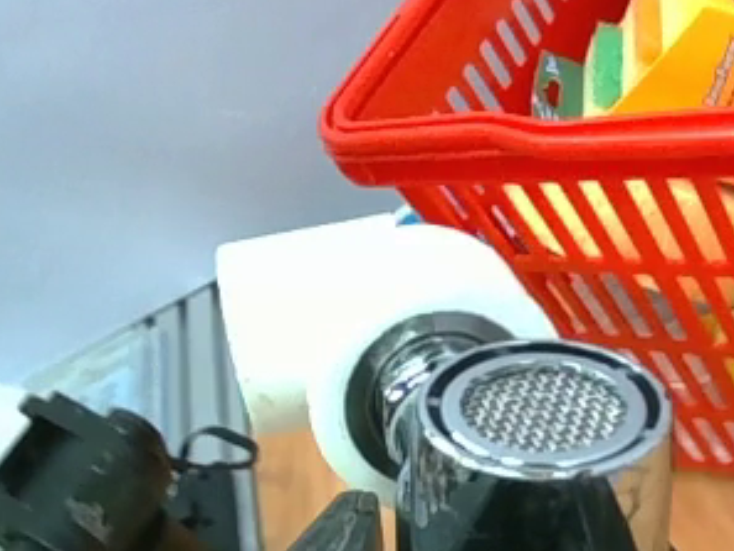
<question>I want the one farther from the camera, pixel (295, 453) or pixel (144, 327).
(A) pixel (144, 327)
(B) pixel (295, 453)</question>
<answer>(A)</answer>
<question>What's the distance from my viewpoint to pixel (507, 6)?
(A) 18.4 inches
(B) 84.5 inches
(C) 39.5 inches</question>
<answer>(A)</answer>
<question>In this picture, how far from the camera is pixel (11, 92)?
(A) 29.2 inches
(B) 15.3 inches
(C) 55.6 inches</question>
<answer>(A)</answer>
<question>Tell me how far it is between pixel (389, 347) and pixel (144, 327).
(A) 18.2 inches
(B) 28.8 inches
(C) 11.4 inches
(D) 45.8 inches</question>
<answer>(B)</answer>
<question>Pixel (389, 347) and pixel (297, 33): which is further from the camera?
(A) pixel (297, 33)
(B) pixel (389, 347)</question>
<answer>(A)</answer>
